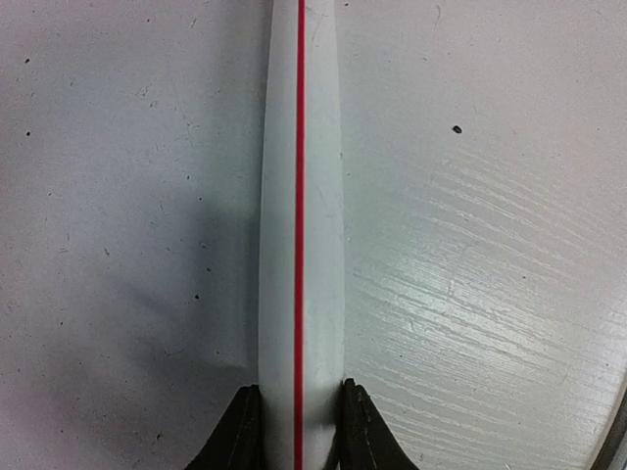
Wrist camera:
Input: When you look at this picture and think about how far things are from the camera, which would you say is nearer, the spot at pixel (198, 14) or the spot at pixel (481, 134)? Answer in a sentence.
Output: Of the spot at pixel (198, 14) and the spot at pixel (481, 134), the one in front from the camera's view is the spot at pixel (481, 134).
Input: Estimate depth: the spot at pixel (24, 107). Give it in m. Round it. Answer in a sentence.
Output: Seen from the camera, the spot at pixel (24, 107) lies at a depth of 0.14 m.
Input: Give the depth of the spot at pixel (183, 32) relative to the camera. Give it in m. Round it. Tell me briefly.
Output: The spot at pixel (183, 32) sits 0.13 m from the camera.
